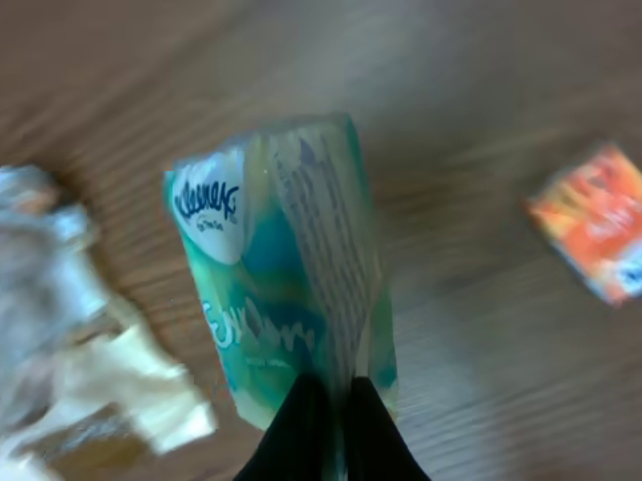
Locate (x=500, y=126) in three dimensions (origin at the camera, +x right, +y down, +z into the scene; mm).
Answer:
(100, -63, 235)

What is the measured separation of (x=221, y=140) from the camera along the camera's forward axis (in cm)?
26.1

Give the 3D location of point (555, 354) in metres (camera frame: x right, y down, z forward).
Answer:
(0.148, 0.072, 0.266)

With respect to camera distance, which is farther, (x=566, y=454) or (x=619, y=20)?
(x=566, y=454)

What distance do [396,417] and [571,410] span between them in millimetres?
114

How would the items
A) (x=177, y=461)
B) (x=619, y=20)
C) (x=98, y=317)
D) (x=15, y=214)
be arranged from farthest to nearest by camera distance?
(x=177, y=461) > (x=98, y=317) > (x=15, y=214) > (x=619, y=20)

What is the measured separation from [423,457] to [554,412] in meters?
0.094

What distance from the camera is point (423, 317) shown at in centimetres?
27.3

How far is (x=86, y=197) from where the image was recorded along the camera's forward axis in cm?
28.5

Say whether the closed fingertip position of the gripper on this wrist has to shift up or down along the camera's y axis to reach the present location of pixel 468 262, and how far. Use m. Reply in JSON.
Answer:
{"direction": "up", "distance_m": 0.021}

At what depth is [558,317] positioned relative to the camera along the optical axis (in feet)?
0.851

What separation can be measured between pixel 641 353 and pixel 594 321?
3.7 centimetres

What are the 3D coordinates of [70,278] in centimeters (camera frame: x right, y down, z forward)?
(-16.3, 2.5, 28.8)

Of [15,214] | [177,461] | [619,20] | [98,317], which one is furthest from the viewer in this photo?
[177,461]

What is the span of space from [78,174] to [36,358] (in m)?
0.122

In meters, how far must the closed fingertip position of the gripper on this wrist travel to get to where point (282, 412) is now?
0.024

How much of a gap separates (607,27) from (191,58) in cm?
22.4

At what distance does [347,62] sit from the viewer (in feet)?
0.781

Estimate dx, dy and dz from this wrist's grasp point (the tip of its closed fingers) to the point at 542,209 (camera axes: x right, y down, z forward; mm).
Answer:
(116, -51, 134)

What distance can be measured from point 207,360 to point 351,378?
0.787 ft

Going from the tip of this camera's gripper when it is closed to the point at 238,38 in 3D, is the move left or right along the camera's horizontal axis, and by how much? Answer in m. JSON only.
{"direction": "left", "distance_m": 0.050}

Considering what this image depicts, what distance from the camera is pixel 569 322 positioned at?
0.850ft

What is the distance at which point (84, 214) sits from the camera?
0.288 m

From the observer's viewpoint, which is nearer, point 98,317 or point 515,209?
point 515,209

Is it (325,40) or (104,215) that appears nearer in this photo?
(325,40)

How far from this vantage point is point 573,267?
25.0 cm

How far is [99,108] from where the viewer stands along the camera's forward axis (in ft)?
0.876
